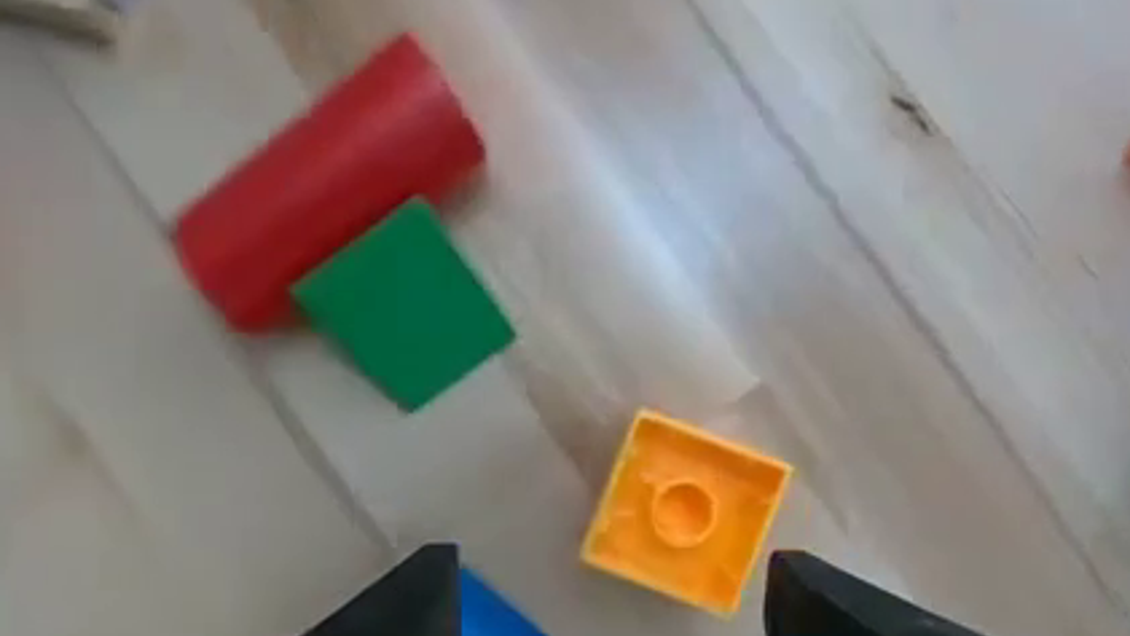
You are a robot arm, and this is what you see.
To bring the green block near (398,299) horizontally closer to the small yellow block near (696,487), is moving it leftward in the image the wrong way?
Yes.

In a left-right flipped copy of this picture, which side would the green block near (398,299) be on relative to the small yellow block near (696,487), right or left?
Right.

